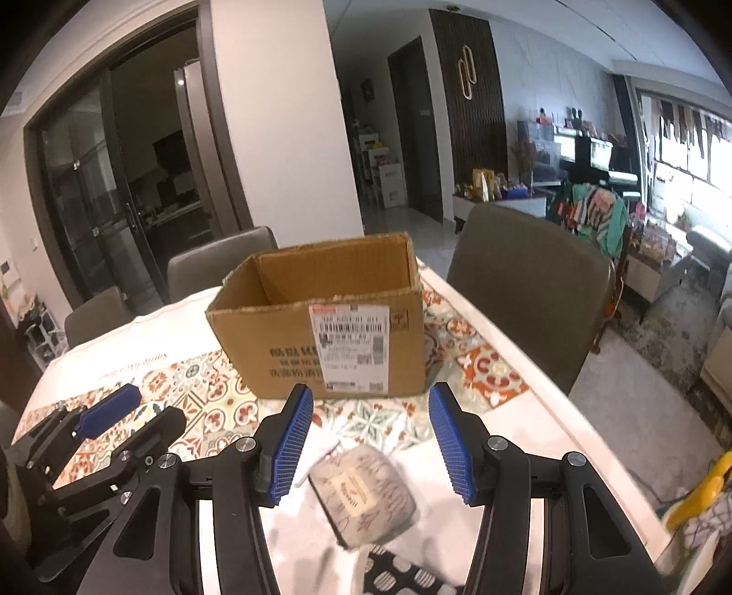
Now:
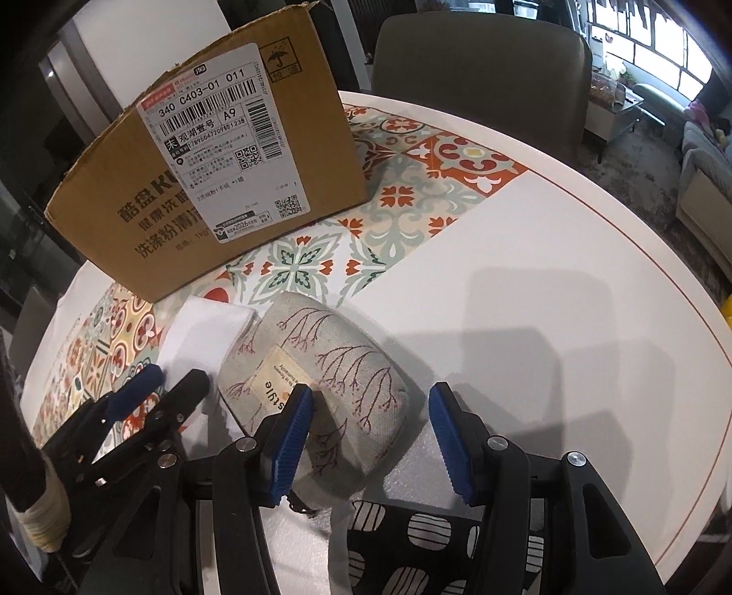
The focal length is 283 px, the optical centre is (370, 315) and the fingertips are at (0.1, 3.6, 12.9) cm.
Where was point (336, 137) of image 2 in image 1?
[414, 364]
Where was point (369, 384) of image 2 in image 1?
[397, 498]
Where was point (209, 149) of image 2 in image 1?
[343, 347]
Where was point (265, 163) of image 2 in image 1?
[372, 365]
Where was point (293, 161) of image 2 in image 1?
[388, 369]
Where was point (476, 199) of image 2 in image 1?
[485, 410]
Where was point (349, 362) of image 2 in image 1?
[390, 487]
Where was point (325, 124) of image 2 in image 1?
[411, 357]
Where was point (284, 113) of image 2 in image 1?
[392, 346]
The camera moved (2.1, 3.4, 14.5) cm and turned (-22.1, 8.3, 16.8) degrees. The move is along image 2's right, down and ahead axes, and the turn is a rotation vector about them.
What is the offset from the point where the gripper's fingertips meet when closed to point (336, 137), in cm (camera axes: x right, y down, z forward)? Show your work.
Match in image 1: (414, 364)
Lens distortion: too large to triangulate
Depth ≈ 14.3 cm
Right of the camera ≈ -2.0 cm
Down from the camera ≈ -10.5 cm
Offset = (right, down, depth) - fingertips = (-2.0, -10.5, 14.3) - (0.1, 3.6, 12.9) = (-2.1, -14.1, 1.4) cm
Between the fingers? no
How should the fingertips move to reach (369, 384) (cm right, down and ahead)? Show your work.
Match in image 1: (397, 498)
Lens distortion: too large to triangulate
Depth ≈ 10.5 cm
Right of the camera = (x - centre x) * depth / focal length = (369 - 370) * 10.5 / 283 = 0.0 cm
Down from the camera = (y - centre y) * depth / focal length = (384 - 315) * 10.5 / 283 = 2.6 cm
Offset = (right, down, depth) - fingertips = (0.0, 2.6, 10.5) - (0.1, 3.6, 12.9) = (-0.1, -1.0, -2.4) cm
Between the fingers? maybe
